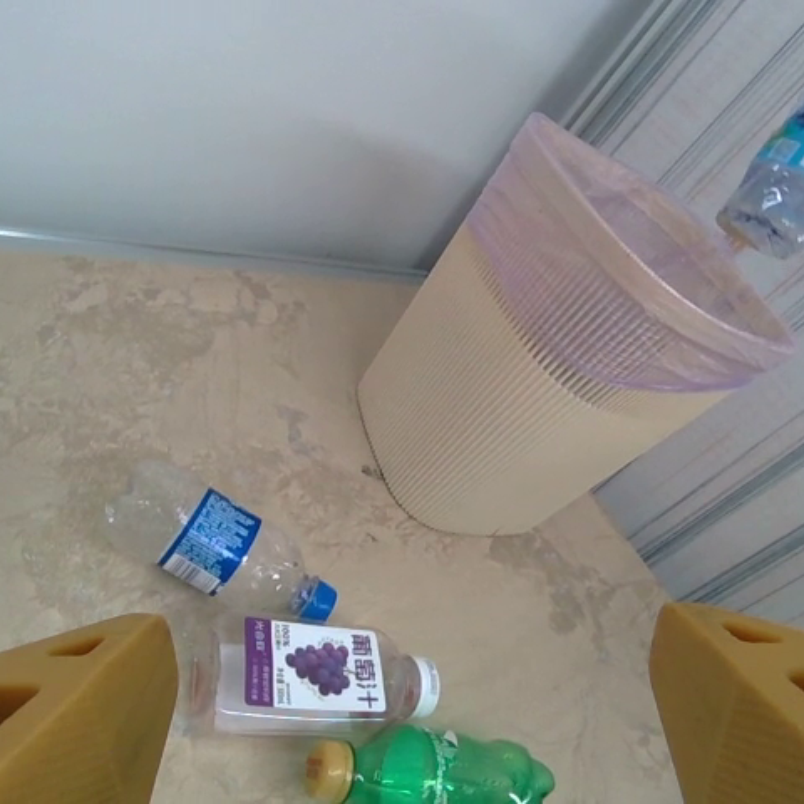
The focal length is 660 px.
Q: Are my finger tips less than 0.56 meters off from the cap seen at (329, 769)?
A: Yes.
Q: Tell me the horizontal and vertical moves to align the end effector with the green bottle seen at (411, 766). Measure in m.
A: 0.003 right and 0.280 down
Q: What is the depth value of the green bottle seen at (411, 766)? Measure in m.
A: 0.371
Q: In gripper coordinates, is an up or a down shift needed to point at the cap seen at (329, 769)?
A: down
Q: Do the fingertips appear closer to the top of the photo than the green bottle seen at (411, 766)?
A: Yes.
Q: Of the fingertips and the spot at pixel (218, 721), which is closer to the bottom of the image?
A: The spot at pixel (218, 721).
